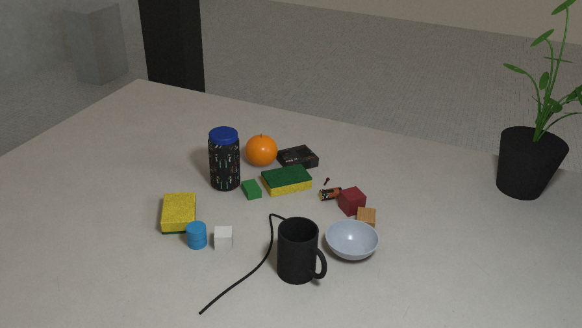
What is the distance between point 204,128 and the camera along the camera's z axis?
1390mm

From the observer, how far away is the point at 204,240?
3.183 feet

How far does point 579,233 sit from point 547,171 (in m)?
0.147

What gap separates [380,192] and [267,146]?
294mm

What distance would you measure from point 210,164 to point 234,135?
0.092 m

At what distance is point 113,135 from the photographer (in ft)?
4.389

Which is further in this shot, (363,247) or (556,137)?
(556,137)

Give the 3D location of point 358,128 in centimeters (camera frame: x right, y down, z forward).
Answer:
(19.7, -10.4, 142.3)

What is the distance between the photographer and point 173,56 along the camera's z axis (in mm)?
2462

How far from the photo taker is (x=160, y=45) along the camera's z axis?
2.458 metres

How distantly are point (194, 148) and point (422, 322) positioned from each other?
0.738 metres

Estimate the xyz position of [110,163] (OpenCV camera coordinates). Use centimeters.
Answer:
(-45.4, -0.1, 122.0)

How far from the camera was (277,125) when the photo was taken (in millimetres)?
1422

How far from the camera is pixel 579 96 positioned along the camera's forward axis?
1.043 metres

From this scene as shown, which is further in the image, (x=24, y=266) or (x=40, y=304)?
(x=24, y=266)

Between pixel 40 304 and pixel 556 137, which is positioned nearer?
pixel 40 304

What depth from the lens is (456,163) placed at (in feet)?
4.203
